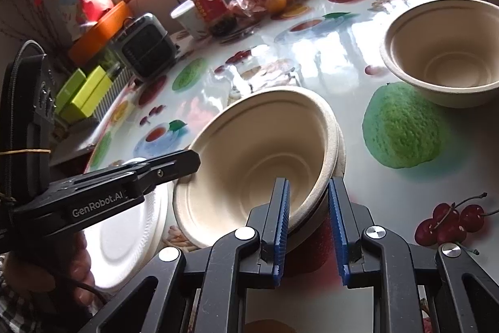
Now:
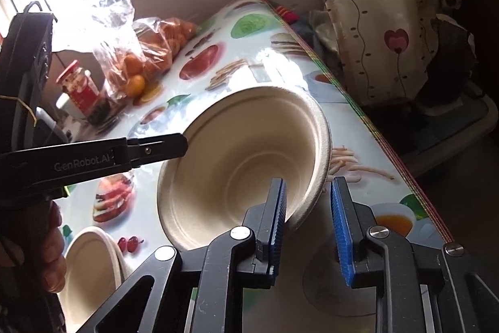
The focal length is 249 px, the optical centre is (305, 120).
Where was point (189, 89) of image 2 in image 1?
[347, 9]
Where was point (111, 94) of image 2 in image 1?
[245, 8]
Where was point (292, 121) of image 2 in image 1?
[488, 27]
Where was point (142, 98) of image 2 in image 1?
[285, 14]
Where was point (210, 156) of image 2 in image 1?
[417, 42]
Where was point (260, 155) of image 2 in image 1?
[455, 51]
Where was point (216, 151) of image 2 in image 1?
[421, 40]
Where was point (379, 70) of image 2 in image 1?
out of view
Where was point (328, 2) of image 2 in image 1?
out of view
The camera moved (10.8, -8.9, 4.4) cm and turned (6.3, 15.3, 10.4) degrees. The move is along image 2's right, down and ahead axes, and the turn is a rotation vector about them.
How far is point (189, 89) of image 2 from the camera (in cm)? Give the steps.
In image 1: (347, 9)
Lens distortion: too large to triangulate
Estimated depth ≈ 33.6 cm
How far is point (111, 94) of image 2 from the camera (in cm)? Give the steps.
In image 1: (245, 8)
Lens distortion: too large to triangulate
Estimated depth ≈ 37.6 cm
